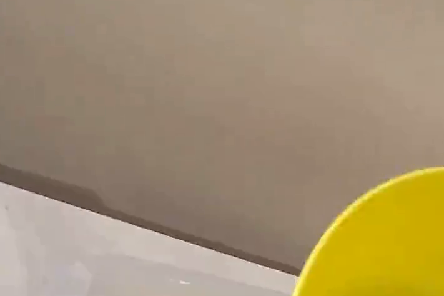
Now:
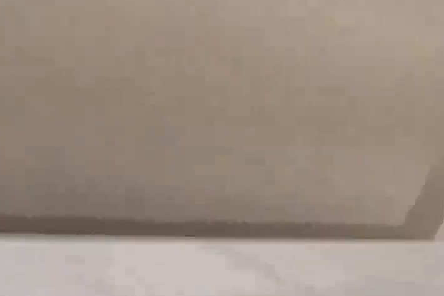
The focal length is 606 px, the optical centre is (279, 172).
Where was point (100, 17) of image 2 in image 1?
[266, 62]
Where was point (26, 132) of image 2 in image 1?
[171, 143]
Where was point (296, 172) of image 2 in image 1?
hidden
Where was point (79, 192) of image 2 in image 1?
[197, 207]
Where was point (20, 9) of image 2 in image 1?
[203, 37]
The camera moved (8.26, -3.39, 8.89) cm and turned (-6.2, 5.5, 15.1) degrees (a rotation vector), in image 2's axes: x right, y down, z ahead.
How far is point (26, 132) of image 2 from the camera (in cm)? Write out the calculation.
Match in image 1: (171, 143)
Lens distortion: too large to triangulate
Estimated depth ≈ 88.5 cm
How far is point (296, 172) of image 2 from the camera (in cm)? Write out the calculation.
Match in image 1: hidden, so can't triangulate
Estimated depth ≈ 115.0 cm
